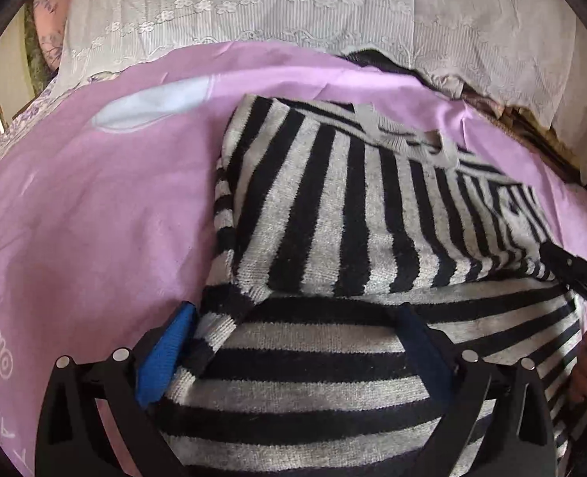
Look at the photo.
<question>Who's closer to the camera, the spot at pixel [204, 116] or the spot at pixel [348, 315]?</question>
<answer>the spot at pixel [348, 315]</answer>
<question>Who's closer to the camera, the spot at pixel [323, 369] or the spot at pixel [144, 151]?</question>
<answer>the spot at pixel [323, 369]</answer>
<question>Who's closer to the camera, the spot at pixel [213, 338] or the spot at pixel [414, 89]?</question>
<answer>the spot at pixel [213, 338]</answer>
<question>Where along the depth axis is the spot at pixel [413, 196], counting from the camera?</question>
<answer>roughly 0.157 meters</answer>
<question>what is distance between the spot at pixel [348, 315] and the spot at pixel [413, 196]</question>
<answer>roughly 0.104 meters</answer>
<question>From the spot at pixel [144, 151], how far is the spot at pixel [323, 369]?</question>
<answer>roughly 0.205 meters</answer>
